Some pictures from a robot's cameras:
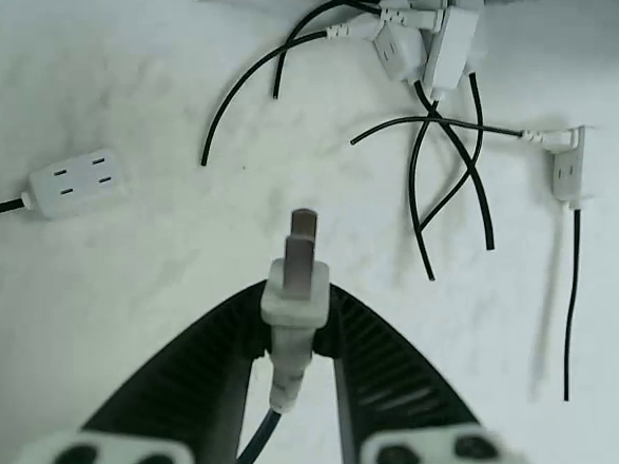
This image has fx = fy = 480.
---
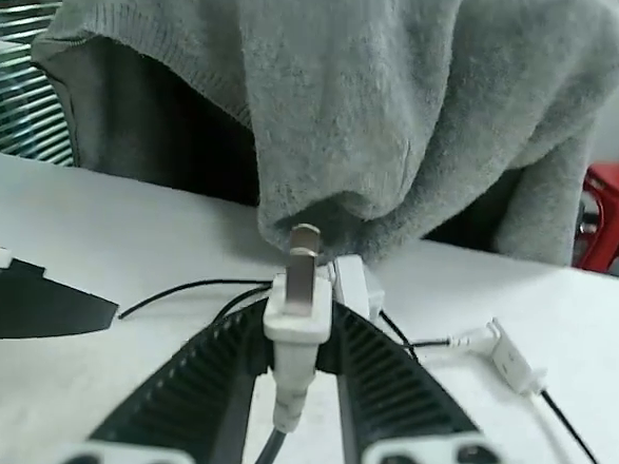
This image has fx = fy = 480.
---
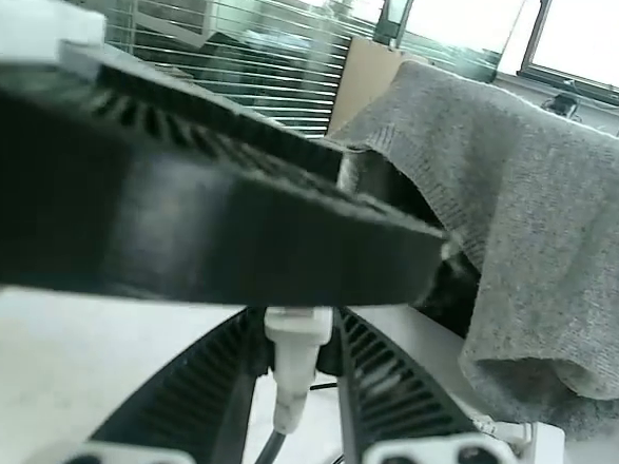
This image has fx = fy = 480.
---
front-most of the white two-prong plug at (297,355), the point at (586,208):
the white two-prong plug at (297,355)
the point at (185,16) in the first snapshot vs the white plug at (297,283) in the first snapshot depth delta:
0.22m
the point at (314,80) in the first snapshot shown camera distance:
0.34m
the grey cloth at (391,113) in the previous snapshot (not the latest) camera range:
0.31m
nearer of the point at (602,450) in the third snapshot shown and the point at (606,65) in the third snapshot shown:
the point at (602,450) in the third snapshot shown
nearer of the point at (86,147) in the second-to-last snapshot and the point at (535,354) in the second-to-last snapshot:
the point at (535,354) in the second-to-last snapshot
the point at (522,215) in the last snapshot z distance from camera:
0.36m
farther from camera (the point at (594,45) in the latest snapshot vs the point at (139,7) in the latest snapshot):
the point at (594,45) in the latest snapshot
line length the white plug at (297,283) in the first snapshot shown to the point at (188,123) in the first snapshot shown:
0.24m
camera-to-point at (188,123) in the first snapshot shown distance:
0.32m
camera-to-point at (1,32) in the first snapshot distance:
0.32m
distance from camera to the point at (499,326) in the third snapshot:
0.37m
